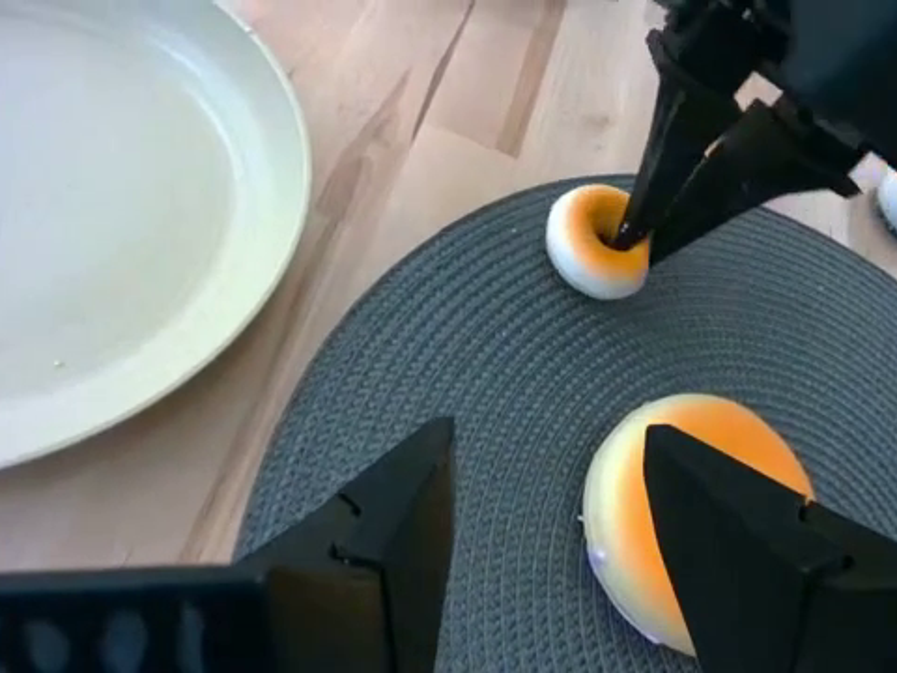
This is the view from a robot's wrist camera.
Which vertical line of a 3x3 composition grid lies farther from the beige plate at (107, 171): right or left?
Right
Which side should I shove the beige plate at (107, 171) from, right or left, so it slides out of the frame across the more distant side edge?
Left
